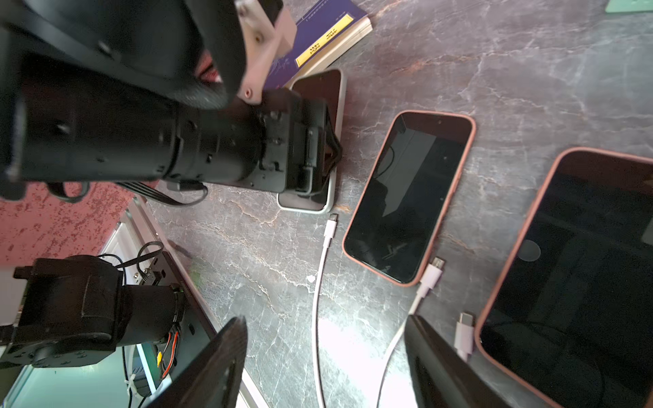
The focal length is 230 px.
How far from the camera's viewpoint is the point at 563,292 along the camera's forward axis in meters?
0.142

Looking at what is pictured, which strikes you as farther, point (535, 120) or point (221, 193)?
point (221, 193)

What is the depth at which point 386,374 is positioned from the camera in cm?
17.9

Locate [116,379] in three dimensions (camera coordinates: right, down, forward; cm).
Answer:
(-30.0, 24.3, 33.3)

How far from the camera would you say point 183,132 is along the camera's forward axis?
0.394 feet

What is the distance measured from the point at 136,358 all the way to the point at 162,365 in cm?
7.1

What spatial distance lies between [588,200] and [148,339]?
1.412 feet

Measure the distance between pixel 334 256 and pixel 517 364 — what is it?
0.147m

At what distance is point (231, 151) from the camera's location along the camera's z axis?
0.147 meters

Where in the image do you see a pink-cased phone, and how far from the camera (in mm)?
(410, 198), 206 mm

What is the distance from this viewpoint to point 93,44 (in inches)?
2.92

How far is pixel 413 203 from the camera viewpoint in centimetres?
20.3

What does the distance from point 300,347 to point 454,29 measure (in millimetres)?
348

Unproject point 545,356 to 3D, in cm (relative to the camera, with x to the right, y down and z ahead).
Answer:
(13.5, 8.8, 13.8)

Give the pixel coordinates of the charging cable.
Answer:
(328,239)

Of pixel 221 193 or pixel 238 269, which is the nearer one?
pixel 238 269

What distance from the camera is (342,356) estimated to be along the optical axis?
0.199 m

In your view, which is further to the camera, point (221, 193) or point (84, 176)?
point (221, 193)

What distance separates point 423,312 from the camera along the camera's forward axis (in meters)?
0.181
